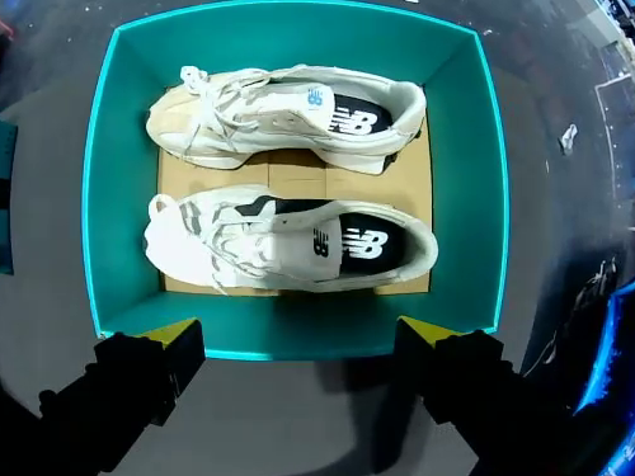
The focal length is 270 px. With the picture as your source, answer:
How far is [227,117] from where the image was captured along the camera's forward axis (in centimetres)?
20.7

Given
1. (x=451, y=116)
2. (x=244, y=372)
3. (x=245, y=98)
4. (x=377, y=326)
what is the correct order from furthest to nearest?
(x=244, y=372) → (x=451, y=116) → (x=377, y=326) → (x=245, y=98)

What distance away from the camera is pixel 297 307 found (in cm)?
28.1

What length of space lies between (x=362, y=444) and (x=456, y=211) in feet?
1.313

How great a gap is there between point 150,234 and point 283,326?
6.45 inches

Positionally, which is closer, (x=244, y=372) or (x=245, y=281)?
(x=245, y=281)

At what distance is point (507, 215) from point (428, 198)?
136 mm

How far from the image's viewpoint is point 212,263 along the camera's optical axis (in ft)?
0.754

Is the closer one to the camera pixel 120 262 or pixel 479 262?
pixel 120 262

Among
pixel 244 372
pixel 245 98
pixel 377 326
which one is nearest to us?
pixel 245 98

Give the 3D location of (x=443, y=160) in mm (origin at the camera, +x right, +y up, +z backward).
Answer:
(155, 92, -294)

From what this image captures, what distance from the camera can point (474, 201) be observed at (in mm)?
241

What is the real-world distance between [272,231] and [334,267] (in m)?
0.059

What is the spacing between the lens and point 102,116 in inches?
6.40

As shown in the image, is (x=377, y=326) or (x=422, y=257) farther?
(x=377, y=326)

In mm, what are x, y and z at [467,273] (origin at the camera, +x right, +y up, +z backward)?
(161, -39, -254)

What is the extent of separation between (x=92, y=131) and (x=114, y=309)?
0.164 meters

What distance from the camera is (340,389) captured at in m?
0.343

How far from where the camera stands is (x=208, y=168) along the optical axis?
0.968 ft

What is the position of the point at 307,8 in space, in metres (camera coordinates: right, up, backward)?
(-0.004, 0.202, -0.174)

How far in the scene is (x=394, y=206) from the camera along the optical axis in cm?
32.4

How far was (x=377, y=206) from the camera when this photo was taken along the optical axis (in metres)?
0.230

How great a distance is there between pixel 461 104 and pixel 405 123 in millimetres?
106
